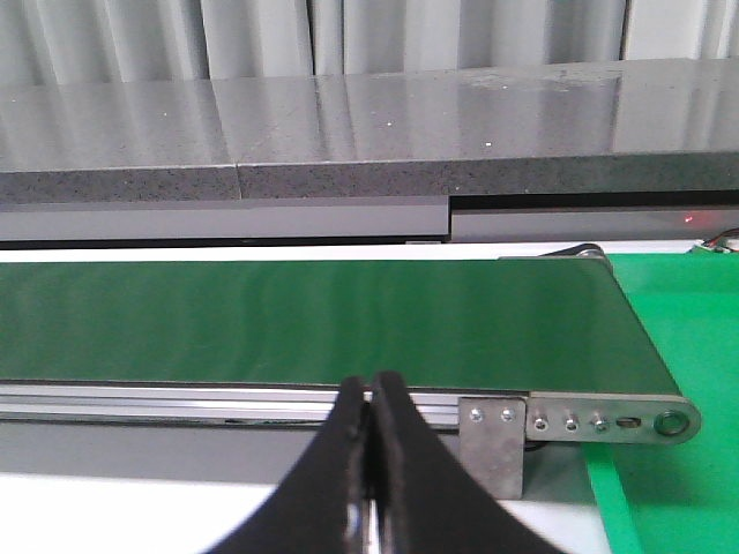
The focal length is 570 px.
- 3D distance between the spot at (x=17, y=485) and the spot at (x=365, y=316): 23.3 cm
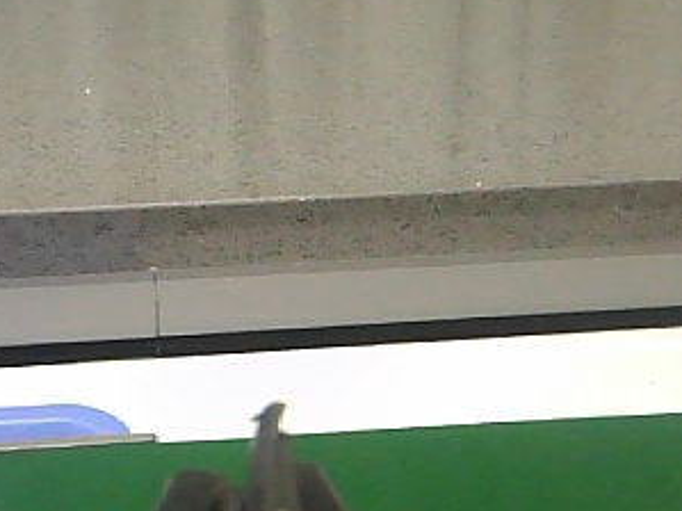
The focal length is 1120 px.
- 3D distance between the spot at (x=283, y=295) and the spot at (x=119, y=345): 9.9 cm
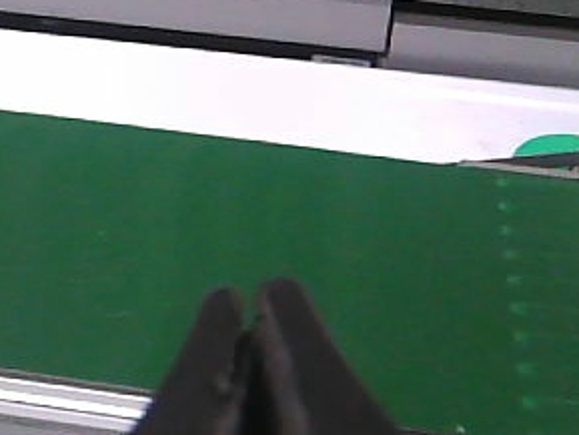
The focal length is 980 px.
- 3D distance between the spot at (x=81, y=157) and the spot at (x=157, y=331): 10.8 cm
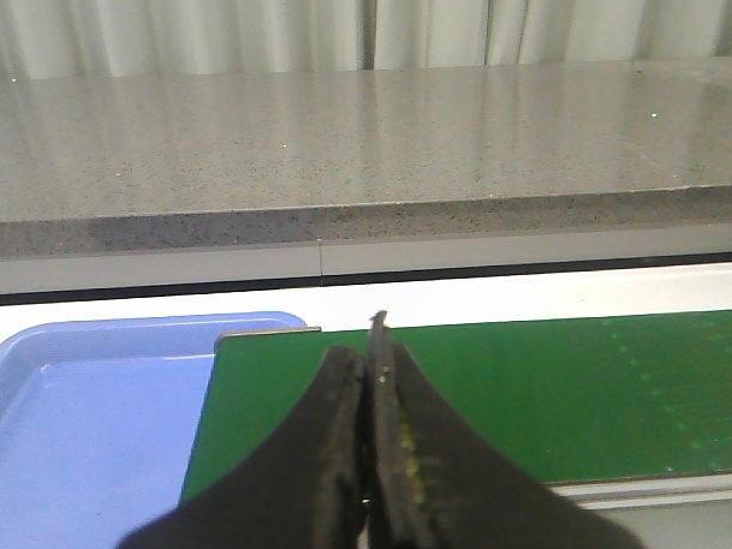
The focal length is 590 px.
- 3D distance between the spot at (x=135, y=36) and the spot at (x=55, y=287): 65.9 cm
